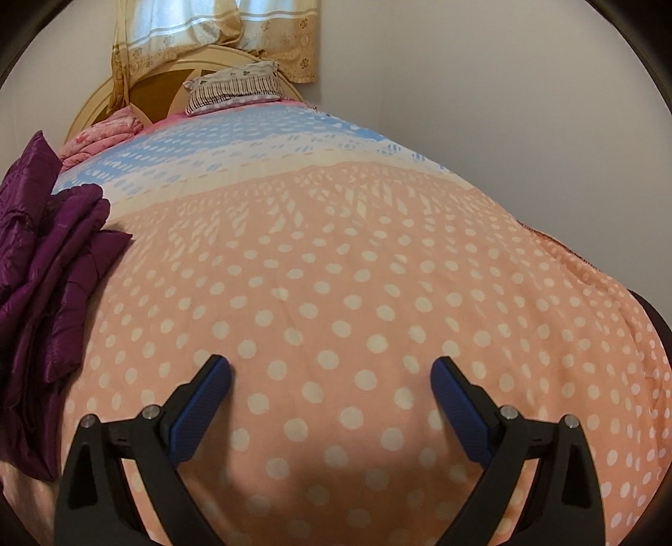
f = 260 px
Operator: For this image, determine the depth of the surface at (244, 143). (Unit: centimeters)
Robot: 44.7cm
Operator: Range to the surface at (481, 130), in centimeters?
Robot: 83.2cm
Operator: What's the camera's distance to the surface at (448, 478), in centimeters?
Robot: 8.1cm
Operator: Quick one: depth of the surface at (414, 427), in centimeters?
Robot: 9.9cm
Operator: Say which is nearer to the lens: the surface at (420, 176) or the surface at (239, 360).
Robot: the surface at (239, 360)
